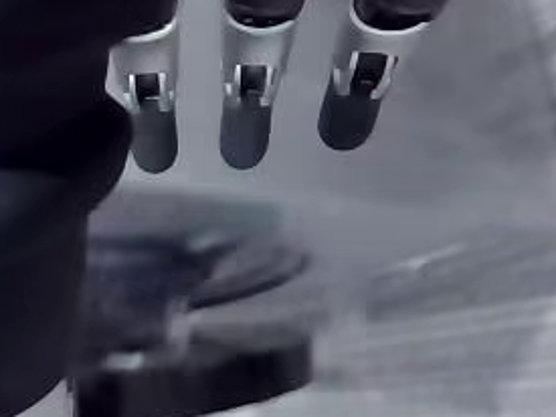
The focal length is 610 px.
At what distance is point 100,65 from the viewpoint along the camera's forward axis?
0.060 m

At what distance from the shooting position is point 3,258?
6.0 cm

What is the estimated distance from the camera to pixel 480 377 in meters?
0.668

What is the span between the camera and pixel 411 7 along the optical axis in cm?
12.2

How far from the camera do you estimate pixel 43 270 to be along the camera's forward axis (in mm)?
65

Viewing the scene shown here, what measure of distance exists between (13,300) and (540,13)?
663mm

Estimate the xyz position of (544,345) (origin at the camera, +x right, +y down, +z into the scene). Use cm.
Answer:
(24.7, 13.2, 63.2)

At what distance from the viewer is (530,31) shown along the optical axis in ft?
1.835

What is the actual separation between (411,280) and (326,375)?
0.173m

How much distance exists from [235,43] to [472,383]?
607 mm

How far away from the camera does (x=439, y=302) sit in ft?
2.291

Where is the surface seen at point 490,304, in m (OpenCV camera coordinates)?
(0.208, 0.099, 0.664)

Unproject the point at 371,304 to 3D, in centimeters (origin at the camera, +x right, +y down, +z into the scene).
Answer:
(10.7, 11.5, 75.4)

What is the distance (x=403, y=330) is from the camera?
72.5 centimetres

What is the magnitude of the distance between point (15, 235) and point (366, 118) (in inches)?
5.50

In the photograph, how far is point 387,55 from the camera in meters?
0.163
